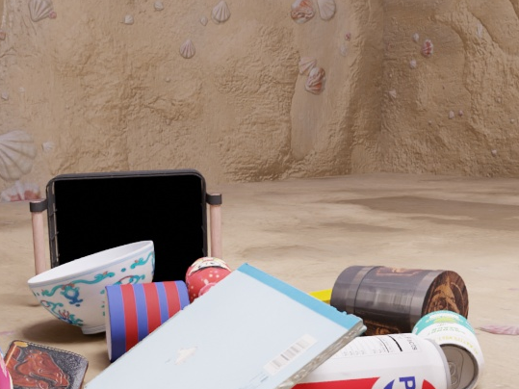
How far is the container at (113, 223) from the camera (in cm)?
117.2
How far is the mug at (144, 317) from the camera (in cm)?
87.3
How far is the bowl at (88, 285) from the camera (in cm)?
97.5
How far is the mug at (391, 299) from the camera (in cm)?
87.9
